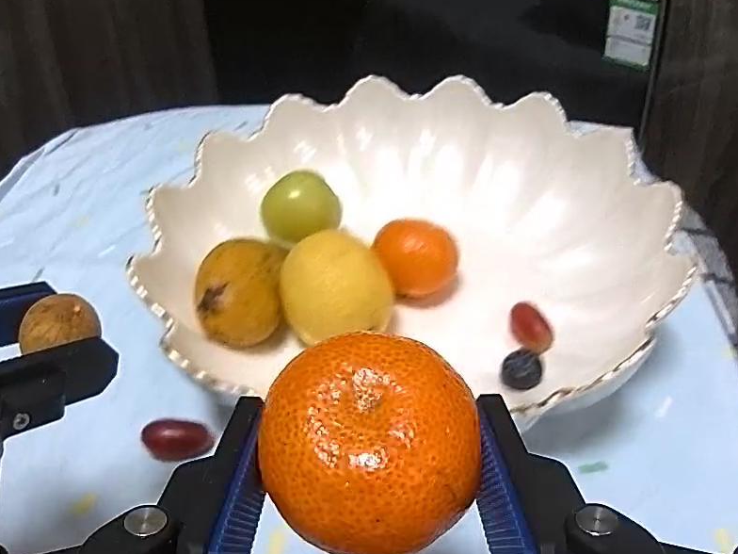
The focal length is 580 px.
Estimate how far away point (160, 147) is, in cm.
47.9
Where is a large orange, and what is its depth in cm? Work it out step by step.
Location: (367, 423)
Edges: (258, 447), (479, 447)
Size in the image = 479 - 258 = 221 px
Real size ≈ 4.0 cm
Distance from the camera = focal length × real size / size in the image = 580 × 4.0 / 221 = 10.5 cm
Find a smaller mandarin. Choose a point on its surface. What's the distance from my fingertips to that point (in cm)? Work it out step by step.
Where the fingertips would meet: at (373, 418), depth ≈ 12.9 cm
Smaller mandarin: at (419, 252), depth ≈ 29.8 cm
Ahead = object depth - fingertip depth = 29.8 - 12.9 = 16.9 cm
Right of the fingertips ≈ 2.5 cm
Down from the fingertips ≈ -3.9 cm
Total distance = √(ahead² + right² + down²) = √(16.9² + 2.5² + (-3.9)²) = 17.5 cm
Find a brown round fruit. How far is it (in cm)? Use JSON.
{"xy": [54, 321], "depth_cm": 14.8}
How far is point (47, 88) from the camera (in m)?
0.62
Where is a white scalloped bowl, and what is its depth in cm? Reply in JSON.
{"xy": [550, 215], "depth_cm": 34.8}
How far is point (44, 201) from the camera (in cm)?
42.5
